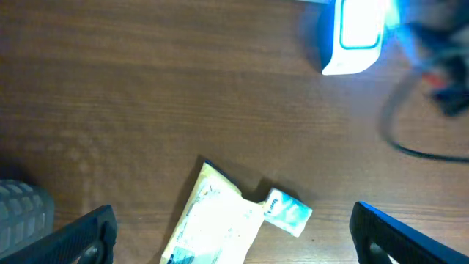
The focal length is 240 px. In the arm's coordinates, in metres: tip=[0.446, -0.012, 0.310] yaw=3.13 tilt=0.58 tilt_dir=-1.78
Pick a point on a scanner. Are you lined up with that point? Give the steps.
Scanner: at (355, 37)
Going straight down, the gripper lands at: (211, 174)
Offset right in the picture ≈ 0.227 m
Offset up in the picture ≈ 0.226 m
Picture right, in the arm's axes = (cos(yaw), sin(yaw)) = (cos(3.13), sin(3.13)) = (-1.000, 0.012)
Picture up, in the arm's axes = (-sin(yaw), cos(yaw)) = (-0.012, -1.000)
Move = offset right * picture right + offset up * picture up = 0.227 * (-1.000, 0.012) + 0.226 * (-0.012, -1.000) = (-0.230, -0.223) m
Goal = tip + move = (0.446, -0.012) + (-0.230, -0.223) = (0.216, -0.235) m
Length of the move = sqrt((-0.230)^2 + (-0.223)^2) = 0.320 m
Lined up (within 0.02 m)? 0.320 >= 0.02, so no
